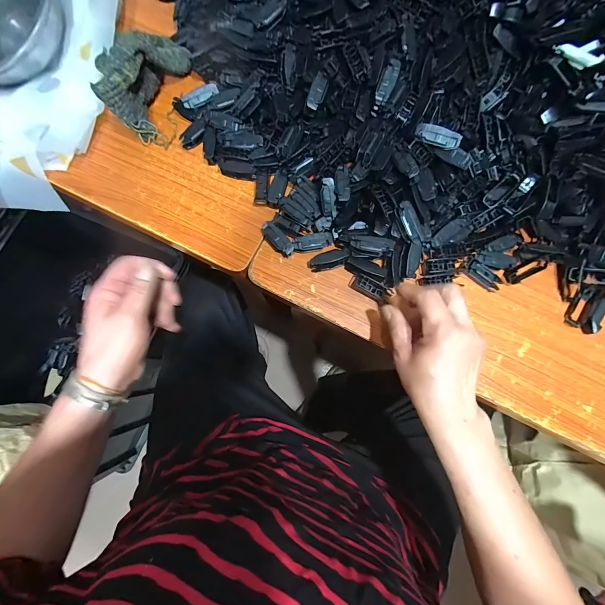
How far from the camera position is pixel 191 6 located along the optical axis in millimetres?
416

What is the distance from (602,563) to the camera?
22.51 inches

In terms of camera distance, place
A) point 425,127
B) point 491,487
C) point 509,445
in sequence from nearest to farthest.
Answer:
point 491,487 → point 425,127 → point 509,445

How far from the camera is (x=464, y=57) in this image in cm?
35.6

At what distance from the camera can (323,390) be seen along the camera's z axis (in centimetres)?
83.9

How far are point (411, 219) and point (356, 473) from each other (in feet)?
1.114

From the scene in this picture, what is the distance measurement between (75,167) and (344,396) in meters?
0.738

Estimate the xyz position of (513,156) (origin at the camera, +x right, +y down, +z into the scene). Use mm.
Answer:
(254, -175, 362)

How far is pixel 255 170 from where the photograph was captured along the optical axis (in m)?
0.381

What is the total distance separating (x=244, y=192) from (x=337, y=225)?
13.1cm

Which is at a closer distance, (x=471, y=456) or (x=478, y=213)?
(x=471, y=456)

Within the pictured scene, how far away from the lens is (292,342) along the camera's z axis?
0.913m

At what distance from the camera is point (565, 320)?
35.8cm

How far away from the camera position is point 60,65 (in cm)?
41.8

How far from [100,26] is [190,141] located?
19.5 centimetres

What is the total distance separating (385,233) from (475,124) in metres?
0.169

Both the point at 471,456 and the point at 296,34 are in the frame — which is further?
the point at 296,34

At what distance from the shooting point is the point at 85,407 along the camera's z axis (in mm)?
269

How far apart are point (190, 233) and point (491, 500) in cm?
41.2

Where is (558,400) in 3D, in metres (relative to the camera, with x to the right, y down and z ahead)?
(0.290, 0.111, 0.340)

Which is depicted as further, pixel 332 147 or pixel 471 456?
pixel 332 147

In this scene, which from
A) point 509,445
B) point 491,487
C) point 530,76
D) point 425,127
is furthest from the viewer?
point 509,445

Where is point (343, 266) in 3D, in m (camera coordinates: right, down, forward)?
(0.050, -0.044, 0.371)
